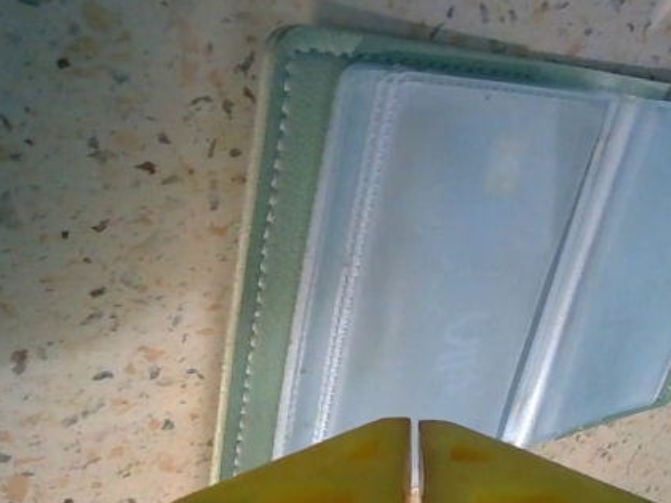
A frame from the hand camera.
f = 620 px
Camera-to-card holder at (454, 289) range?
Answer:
About 12.4 cm.
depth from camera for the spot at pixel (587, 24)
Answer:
About 12.3 cm.
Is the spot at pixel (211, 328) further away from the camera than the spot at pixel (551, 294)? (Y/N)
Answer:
N.
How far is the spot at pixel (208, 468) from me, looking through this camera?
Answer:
About 12.8 cm.
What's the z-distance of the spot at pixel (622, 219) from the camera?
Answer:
About 14.5 cm.
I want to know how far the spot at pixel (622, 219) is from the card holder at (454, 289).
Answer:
About 5.2 cm.
